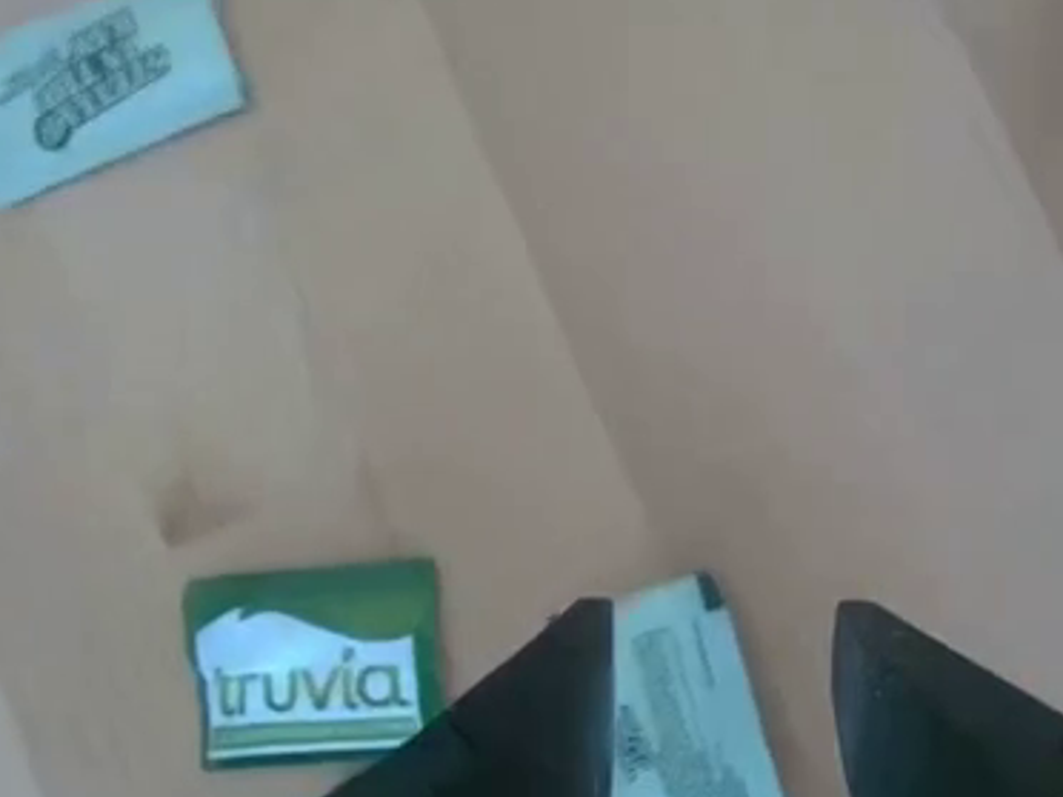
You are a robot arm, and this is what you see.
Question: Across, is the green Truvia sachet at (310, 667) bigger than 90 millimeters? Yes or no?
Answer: No.

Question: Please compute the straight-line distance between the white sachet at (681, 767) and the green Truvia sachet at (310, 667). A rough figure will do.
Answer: 77 millimeters.

